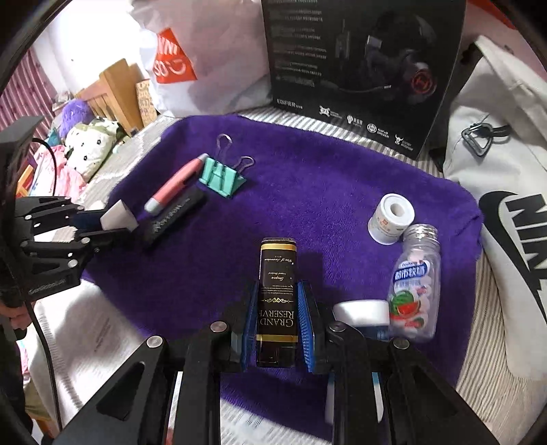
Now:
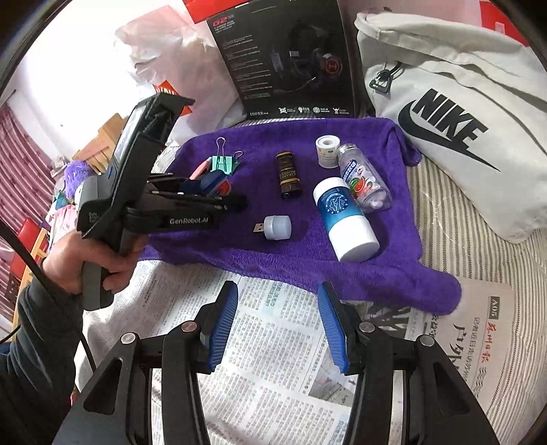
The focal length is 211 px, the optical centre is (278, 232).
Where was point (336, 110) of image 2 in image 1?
[398, 139]
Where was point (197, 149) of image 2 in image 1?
[193, 135]
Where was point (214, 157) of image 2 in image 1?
[210, 161]
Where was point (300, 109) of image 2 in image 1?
[350, 118]
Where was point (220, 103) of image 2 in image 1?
[240, 75]
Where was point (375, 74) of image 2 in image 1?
[470, 120]
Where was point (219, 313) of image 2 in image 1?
on the gripper
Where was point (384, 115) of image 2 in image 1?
[461, 180]
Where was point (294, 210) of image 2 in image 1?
hidden
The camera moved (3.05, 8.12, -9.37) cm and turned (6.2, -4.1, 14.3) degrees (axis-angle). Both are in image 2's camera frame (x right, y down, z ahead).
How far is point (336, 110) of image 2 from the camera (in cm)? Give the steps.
Match in image 1: (398, 139)
Lens distortion: too large to triangulate
Depth by eye ~ 29.7 cm
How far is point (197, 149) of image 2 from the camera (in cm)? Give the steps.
Match in image 1: (193, 135)
Lens distortion: too large to triangulate
Depth by eye ~ 32.9 cm
